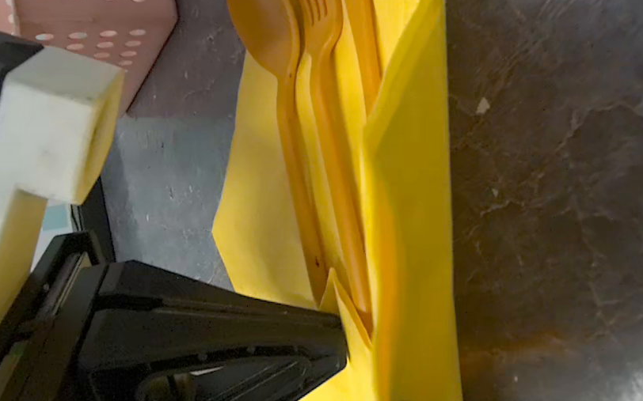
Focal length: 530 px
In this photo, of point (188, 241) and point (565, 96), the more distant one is point (188, 241).
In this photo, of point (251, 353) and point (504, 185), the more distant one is point (251, 353).
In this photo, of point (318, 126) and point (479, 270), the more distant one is point (318, 126).
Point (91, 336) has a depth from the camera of 0.17 m.
